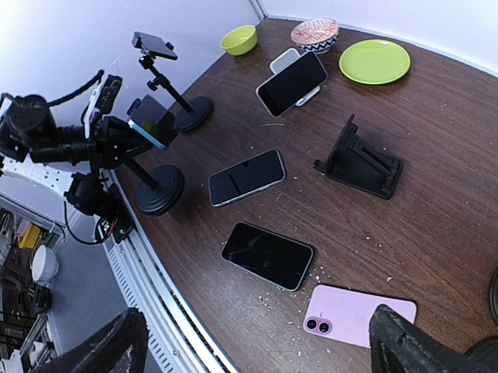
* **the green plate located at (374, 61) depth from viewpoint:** 48 cm
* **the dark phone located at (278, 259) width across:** 7 cm
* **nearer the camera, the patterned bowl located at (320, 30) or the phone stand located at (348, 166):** the phone stand
